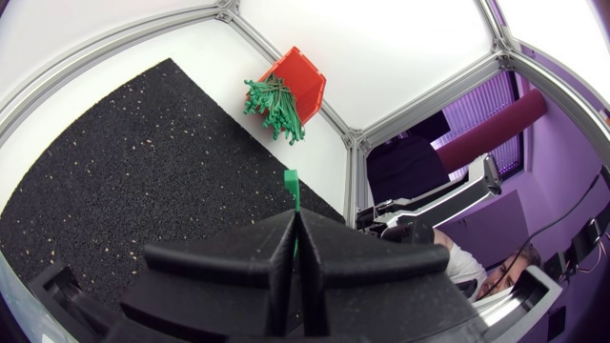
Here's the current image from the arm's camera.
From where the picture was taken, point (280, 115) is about 39.9 cm away.
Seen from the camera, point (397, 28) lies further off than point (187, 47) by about 12.7 cm.
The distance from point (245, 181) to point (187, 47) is 35.9 cm.
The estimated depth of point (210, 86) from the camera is 43.5 cm.
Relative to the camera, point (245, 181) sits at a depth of 38.1 cm.
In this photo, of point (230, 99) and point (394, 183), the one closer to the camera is point (230, 99).
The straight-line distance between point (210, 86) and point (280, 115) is 18.3 cm.
